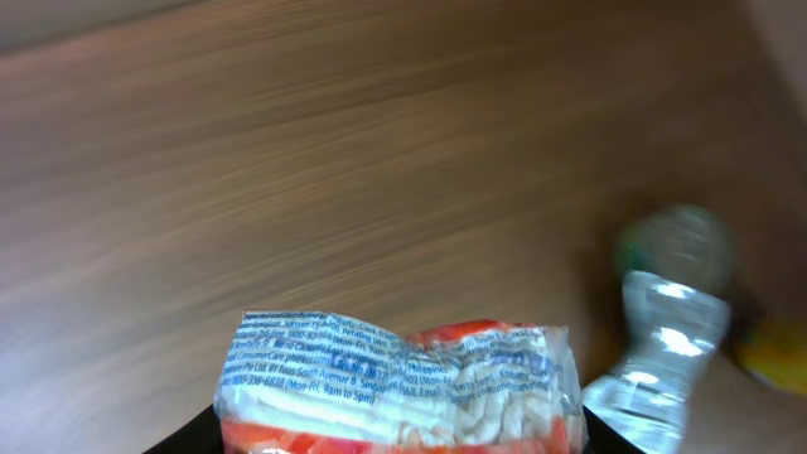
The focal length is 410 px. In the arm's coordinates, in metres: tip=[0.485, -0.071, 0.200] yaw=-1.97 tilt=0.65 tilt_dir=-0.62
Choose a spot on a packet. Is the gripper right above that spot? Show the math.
Packet: at (334, 389)
Spot straight below the gripper: (398, 375)
Gap right in the picture ≈ -0.015 m
Gap up in the picture ≈ 0.002 m
Picture right, in the arm's axes = (cos(yaw), sin(yaw)) = (cos(-1.97), sin(-1.97)) = (-0.389, -0.921)
Picture up, in the arm's axes = (-sin(yaw), cos(yaw)) = (0.921, -0.389)
Move = gap right × picture right + gap up × picture up = -0.015 × (-0.389, -0.921) + 0.002 × (0.921, -0.389) = (0.008, 0.013) m
Target = tip + move = (0.485, -0.071) + (0.008, 0.013) = (0.493, -0.058) m
Distance to move = √(0.008² + 0.013²) = 0.015 m
Lined up (within 0.02 m)? 0.015 < 0.02, so yes
